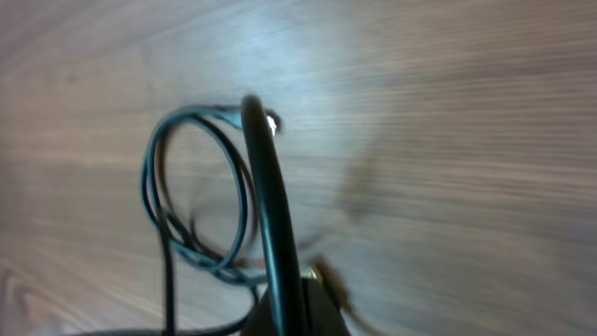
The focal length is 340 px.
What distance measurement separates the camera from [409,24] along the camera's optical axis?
15.6cm

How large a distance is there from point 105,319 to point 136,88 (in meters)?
0.29

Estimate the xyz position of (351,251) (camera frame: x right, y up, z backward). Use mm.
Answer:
(31, -49, -195)

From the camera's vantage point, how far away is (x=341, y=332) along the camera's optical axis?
62 mm

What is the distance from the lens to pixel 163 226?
0.29 m

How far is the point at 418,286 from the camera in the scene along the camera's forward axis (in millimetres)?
178

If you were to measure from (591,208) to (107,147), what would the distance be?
349 mm

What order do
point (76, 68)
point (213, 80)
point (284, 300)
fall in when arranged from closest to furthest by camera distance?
point (284, 300)
point (213, 80)
point (76, 68)

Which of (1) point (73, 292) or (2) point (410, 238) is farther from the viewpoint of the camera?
(1) point (73, 292)

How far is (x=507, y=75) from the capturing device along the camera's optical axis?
13.9 centimetres

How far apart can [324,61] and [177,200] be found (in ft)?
0.55

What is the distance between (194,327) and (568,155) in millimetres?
296

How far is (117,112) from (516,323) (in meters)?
0.32

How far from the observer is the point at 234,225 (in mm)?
242

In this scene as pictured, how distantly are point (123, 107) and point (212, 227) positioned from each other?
5.29 inches

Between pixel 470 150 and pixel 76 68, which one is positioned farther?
pixel 76 68

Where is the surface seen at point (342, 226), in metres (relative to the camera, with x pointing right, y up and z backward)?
(0.026, -0.034, -0.195)

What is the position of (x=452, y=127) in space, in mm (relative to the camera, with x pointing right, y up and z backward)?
(71, 19, -154)

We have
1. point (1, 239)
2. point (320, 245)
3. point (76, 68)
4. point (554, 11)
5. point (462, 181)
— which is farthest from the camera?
point (1, 239)

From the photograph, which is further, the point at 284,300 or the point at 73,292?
the point at 73,292

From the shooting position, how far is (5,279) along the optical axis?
0.57 meters

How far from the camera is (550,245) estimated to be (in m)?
0.14

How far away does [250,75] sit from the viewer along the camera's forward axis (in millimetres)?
210
